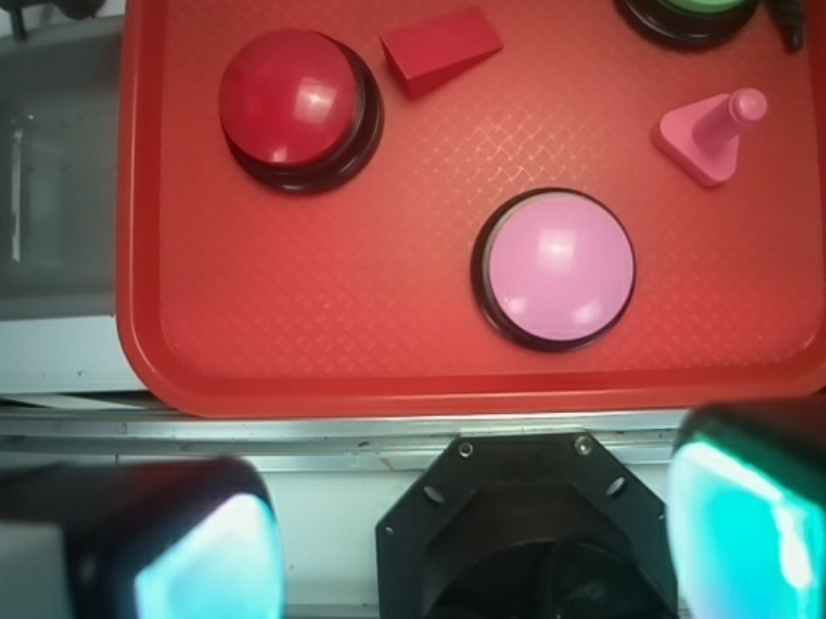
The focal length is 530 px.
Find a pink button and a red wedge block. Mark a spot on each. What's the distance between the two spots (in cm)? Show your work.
Pink button: at (557, 267), depth ≈ 25.1 cm
Red wedge block: at (439, 50), depth ≈ 27.7 cm
Difference across the image ≈ 13.1 cm
Depth difference = 27.7 − 25.1 = 2.6 cm
Distance = √(difference across the image² + depth difference²) = √(13.1² + 2.6²) = 13.4 cm
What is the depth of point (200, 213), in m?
0.28
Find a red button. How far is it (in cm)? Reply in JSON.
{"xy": [295, 103], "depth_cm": 24.7}
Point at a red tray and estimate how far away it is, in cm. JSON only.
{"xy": [316, 341], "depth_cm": 28.1}
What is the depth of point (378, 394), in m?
0.27
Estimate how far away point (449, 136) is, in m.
0.29
